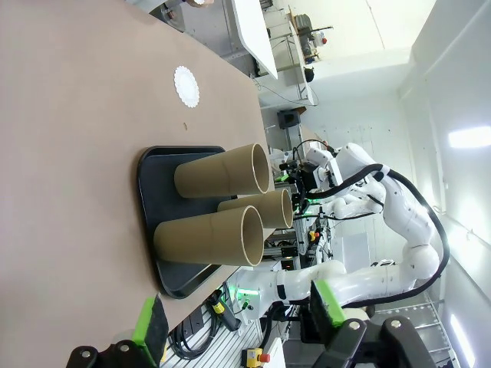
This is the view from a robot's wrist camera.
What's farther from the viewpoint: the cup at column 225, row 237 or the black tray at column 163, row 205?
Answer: The black tray
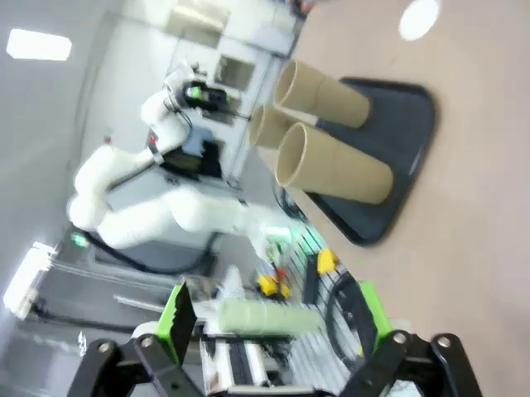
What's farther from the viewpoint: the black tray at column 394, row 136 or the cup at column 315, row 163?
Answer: The black tray
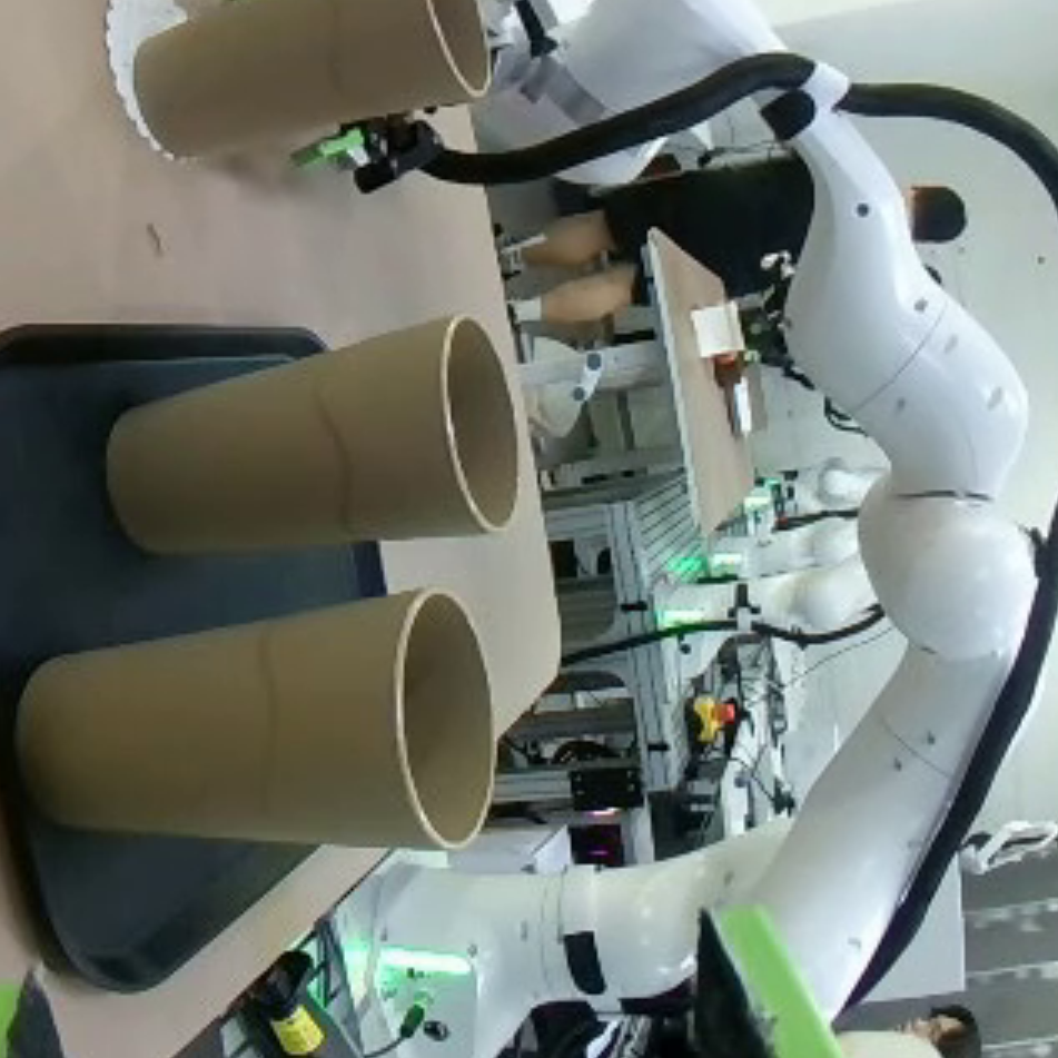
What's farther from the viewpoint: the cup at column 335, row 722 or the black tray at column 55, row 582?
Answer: The black tray
